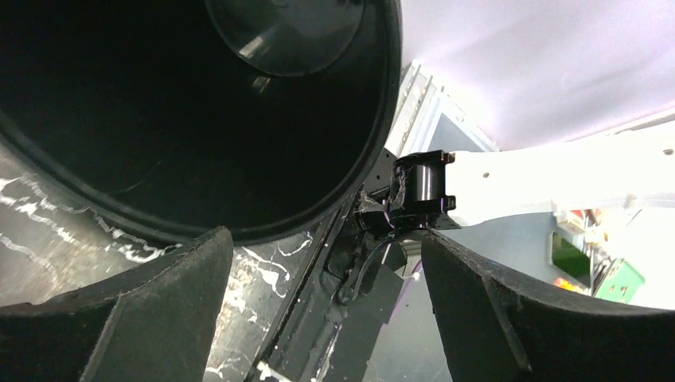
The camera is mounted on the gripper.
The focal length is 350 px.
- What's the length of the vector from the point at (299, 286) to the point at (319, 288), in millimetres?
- 26 mm
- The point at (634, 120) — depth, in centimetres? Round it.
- 53 cm
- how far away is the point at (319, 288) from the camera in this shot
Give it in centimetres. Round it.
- 41 cm
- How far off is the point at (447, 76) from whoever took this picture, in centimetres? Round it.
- 59 cm
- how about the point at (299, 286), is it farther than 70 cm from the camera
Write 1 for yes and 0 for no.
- 0
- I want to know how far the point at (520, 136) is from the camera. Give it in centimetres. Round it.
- 64 cm
